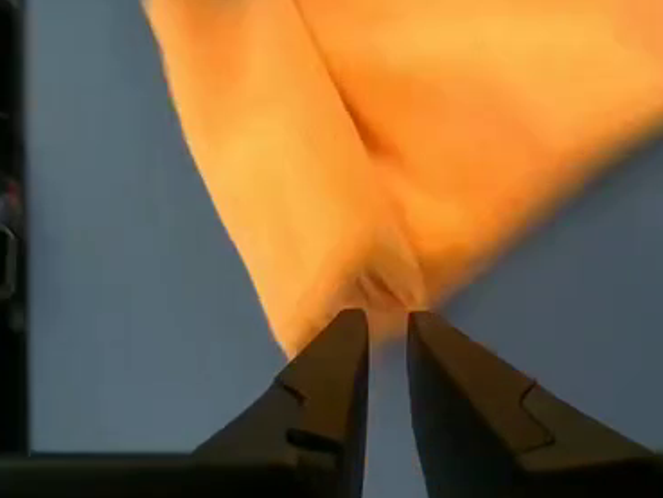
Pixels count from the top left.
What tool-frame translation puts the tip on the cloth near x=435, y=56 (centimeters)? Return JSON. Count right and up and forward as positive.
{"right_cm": 2.0, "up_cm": 4.6, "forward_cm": 7.4}

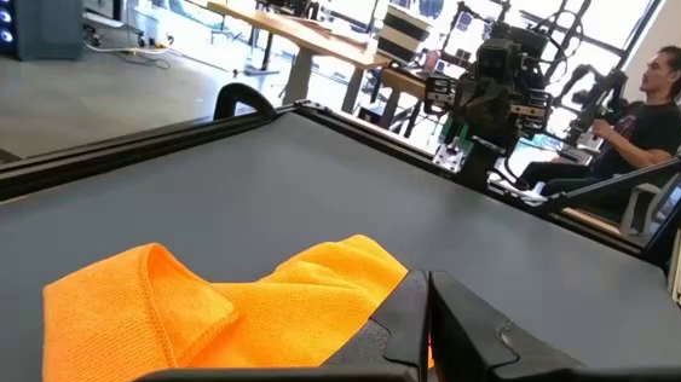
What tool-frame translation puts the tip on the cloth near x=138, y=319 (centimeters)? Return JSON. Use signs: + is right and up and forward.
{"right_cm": -14.4, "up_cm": -6.4, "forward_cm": 7.8}

